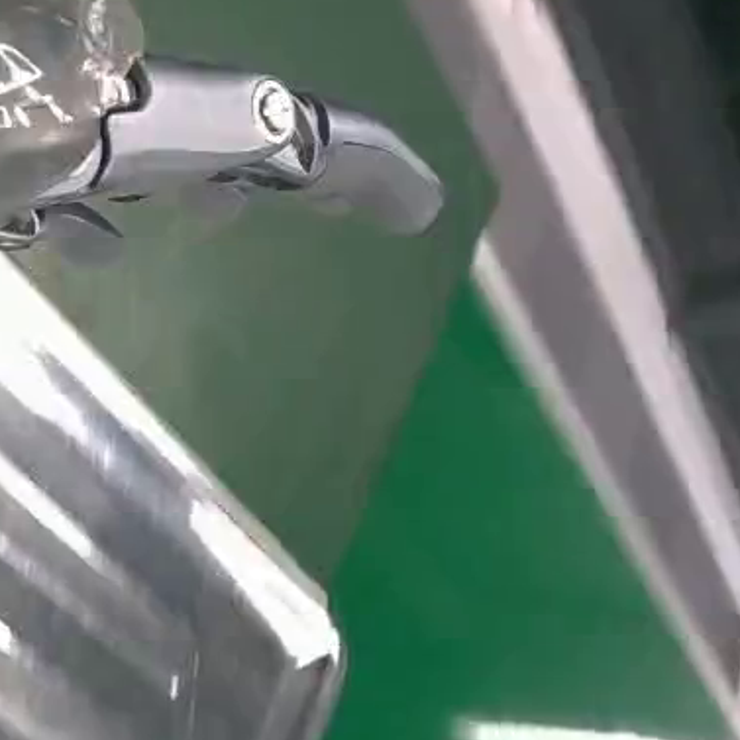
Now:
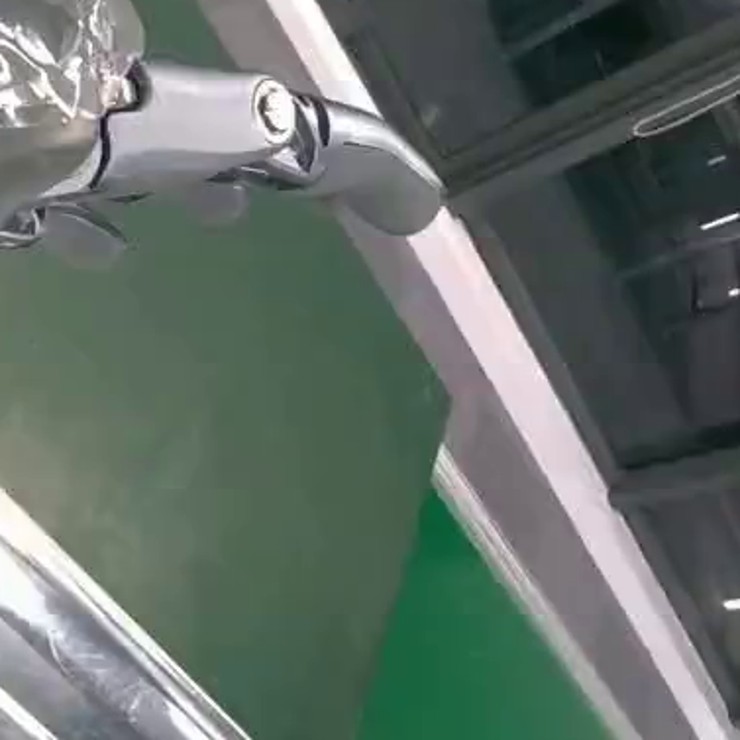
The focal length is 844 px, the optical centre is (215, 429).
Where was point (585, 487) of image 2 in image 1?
[645, 310]
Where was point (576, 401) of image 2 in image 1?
[648, 217]
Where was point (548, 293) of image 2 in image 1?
[635, 94]
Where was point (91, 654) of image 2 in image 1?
[63, 410]
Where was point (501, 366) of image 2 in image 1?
[572, 174]
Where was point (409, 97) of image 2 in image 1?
out of view
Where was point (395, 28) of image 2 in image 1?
out of view
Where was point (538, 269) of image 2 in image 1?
[628, 66]
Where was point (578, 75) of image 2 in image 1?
out of view
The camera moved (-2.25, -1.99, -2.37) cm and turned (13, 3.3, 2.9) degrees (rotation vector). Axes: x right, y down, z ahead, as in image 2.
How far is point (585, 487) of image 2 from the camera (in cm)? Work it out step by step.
In image 1: (645, 310)
Lens distortion: small
Without the rotation = (645, 310) rotated by (-13, -3.3, -2.9) degrees = (580, 483)
Parallax in x = 580 - 585 = -5 px, too small to triangulate
Depth ≈ 288.6 cm
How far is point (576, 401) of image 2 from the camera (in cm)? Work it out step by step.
In image 1: (648, 217)
Lens distortion: small
Without the rotation = (648, 217) rotated by (-13, -3.3, -2.9) degrees = (570, 397)
Parallax in x = 570 - 576 = -6 px, too small to triangulate
Depth ≈ 287.1 cm
